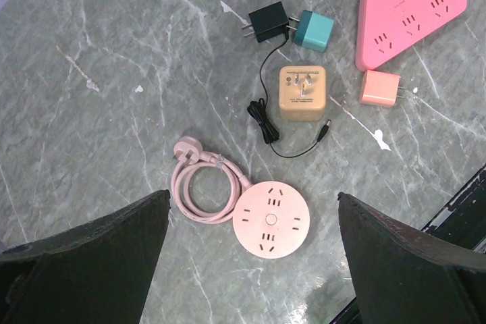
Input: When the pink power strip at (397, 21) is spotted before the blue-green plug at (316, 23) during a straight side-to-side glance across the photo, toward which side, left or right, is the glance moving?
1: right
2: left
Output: 2: left
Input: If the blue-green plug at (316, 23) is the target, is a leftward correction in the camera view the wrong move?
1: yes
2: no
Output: 1: yes
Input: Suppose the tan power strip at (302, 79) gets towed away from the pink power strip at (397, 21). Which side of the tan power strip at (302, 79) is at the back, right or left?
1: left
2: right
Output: 2: right
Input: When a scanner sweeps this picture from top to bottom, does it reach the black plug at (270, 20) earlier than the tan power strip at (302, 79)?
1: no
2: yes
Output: 2: yes
